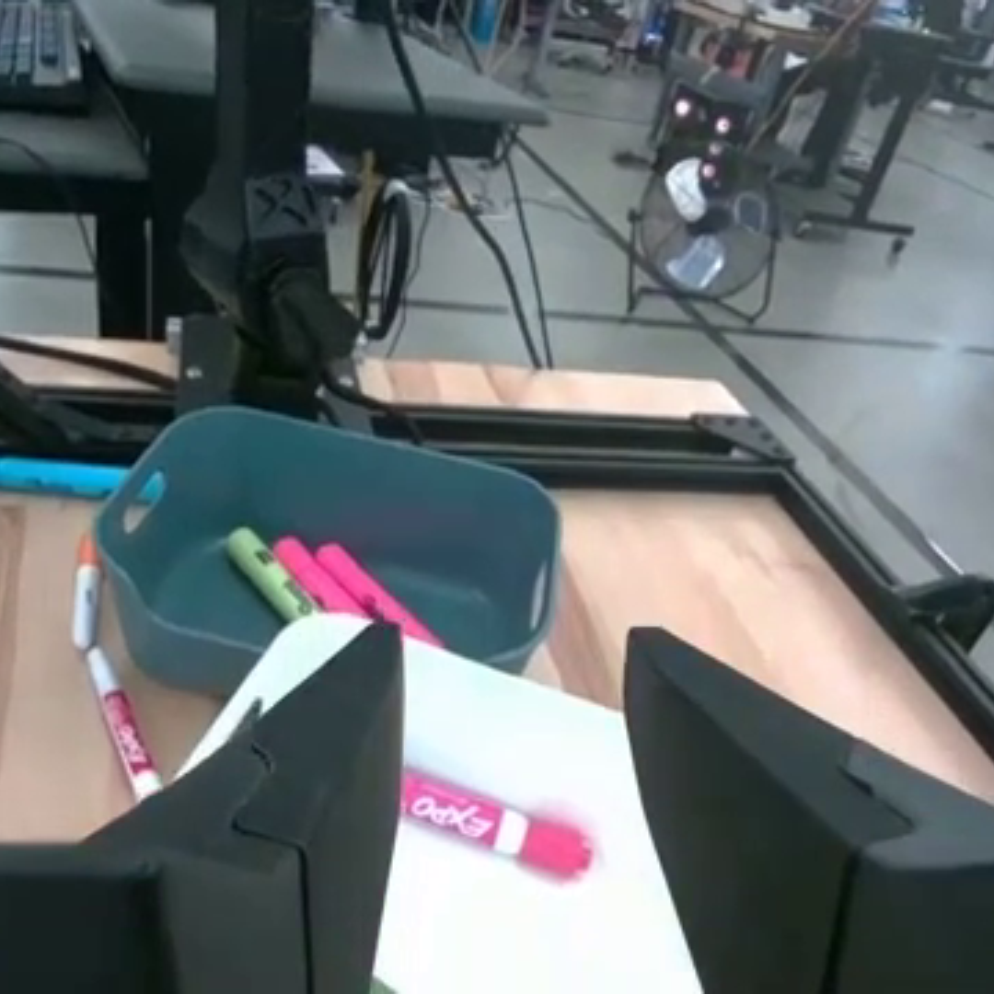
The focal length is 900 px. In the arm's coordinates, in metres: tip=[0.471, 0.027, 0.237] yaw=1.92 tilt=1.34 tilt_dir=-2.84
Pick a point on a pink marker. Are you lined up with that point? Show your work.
Pink marker: at (484, 824)
Going straight down, the gripper lands: below the picture
Gap right in the picture ≈ 0.057 m
Gap up in the picture ≈ 0.152 m
Picture right, in the arm's axes = (cos(yaw), sin(yaw)) = (cos(1.92), sin(1.92)) = (-0.342, 0.940)
Picture up, in the arm's axes = (-sin(yaw), cos(yaw)) = (-0.940, -0.342)
Move = gap right × picture right + gap up × picture up = 0.057 × (-0.342, 0.940) + 0.152 × (-0.940, -0.342) = (-0.162, 0.002) m
Goal = tip + move = (0.471, 0.027) + (-0.162, 0.002) = (0.309, 0.029) m
Length of the move = √((-0.162)² + 0.002²) = 0.162 m
Lined up (within 0.02 m)? 0.162 ≥ 0.02, so no
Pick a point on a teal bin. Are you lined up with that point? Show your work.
Teal bin: at (332, 525)
Going straight down, the gripper lands: below the picture
Gap right in the picture ≈ -0.024 m
Gap up in the picture ≈ 0.327 m
Picture right, in the arm's axes = (cos(yaw), sin(yaw)) = (cos(1.92), sin(1.92)) = (-0.342, 0.940)
Picture up, in the arm's axes = (-sin(yaw), cos(yaw)) = (-0.940, -0.342)
Move = gap right × picture right + gap up × picture up = -0.024 × (-0.342, 0.940) + 0.327 × (-0.940, -0.342) = (-0.299, -0.134) m
Goal = tip + move = (0.471, 0.027) + (-0.299, -0.134) = (0.172, -0.107) m
Length of the move = √((-0.299)² + (-0.134)²) = 0.328 m
Lined up (within 0.02 m)? 0.328 ≥ 0.02, so no
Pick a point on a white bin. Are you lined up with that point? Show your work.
White bin: at (608, 884)
Going straight down, the gripper lands: below the picture
Gap right in the picture ≈ 0.111 m
Gap up in the picture ≈ 0.136 m
Picture right, in the arm's axes = (cos(yaw), sin(yaw)) = (cos(1.92), sin(1.92)) = (-0.342, 0.940)
Picture up, in the arm's axes = (-sin(yaw), cos(yaw)) = (-0.940, -0.342)
Move = gap right × picture right + gap up × picture up = 0.111 × (-0.342, 0.940) + 0.136 × (-0.940, -0.342) = (-0.166, 0.058) m
Goal = tip + move = (0.471, 0.027) + (-0.166, 0.058) = (0.305, 0.085) m
Length of the move = √((-0.166)² + 0.058²) = 0.176 m
Lined up (within 0.02 m)? 0.176 ≥ 0.02, so no
